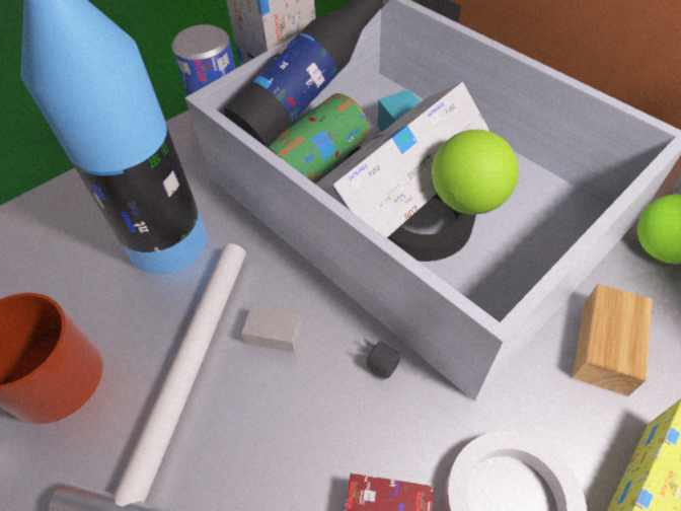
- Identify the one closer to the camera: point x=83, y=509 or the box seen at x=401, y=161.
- Point x=83, y=509.
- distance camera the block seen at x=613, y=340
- 477 mm.
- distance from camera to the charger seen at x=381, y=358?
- 488 mm.
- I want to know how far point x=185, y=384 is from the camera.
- 486 mm.
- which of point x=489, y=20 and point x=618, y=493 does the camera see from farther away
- Point x=489, y=20.
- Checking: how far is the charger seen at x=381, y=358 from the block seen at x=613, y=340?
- 205 mm.
